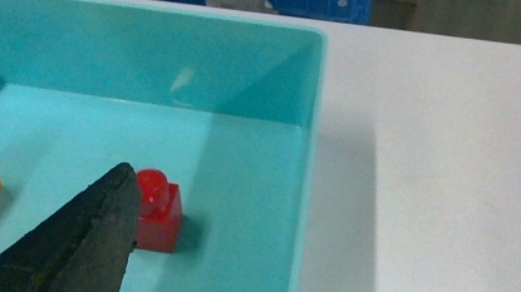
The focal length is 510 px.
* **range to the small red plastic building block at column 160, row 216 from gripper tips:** 245mm
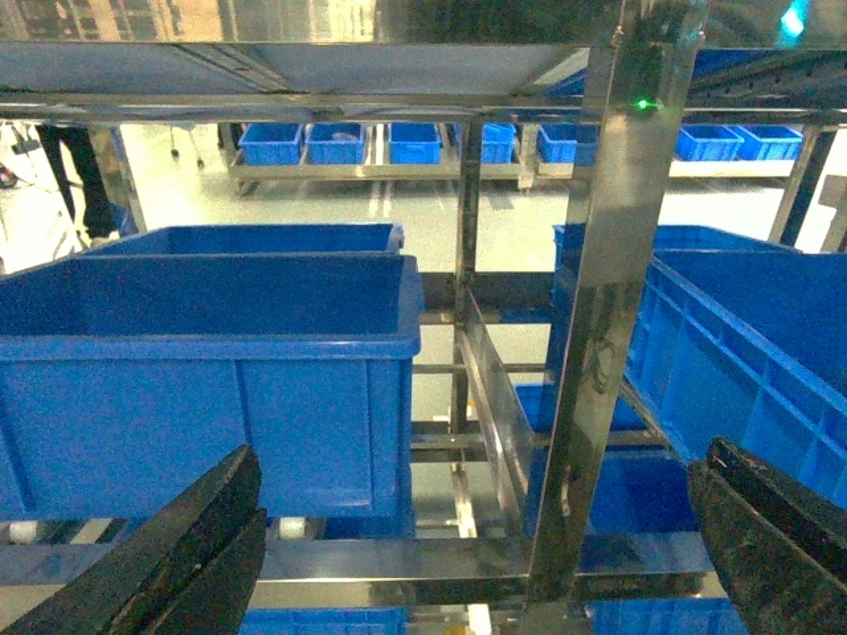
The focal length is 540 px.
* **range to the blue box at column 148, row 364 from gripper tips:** 381mm
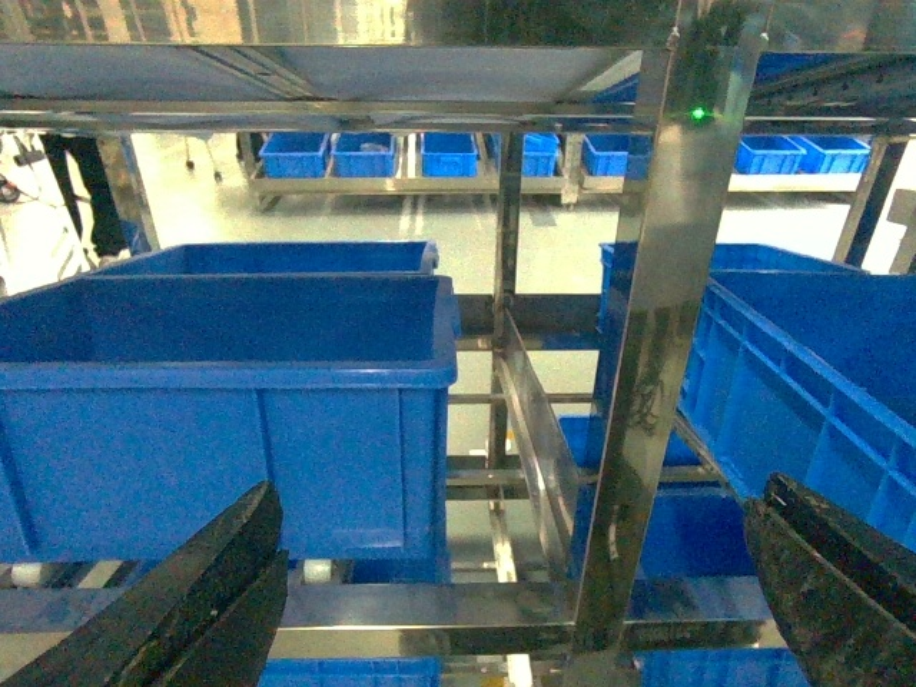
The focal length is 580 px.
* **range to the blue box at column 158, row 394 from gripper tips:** 383mm
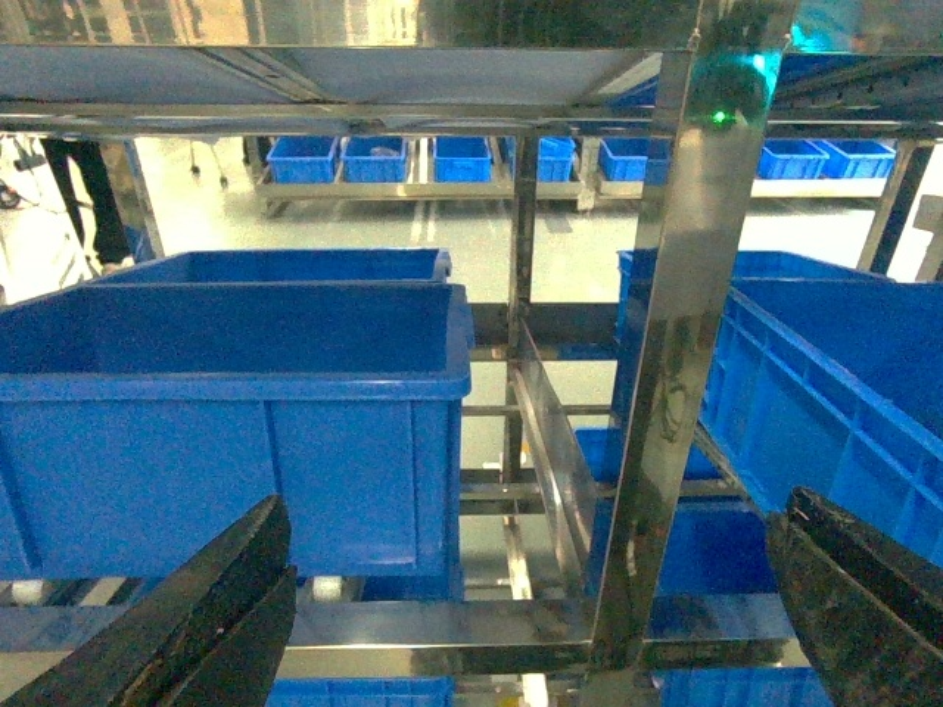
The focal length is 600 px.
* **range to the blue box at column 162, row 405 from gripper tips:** 381mm
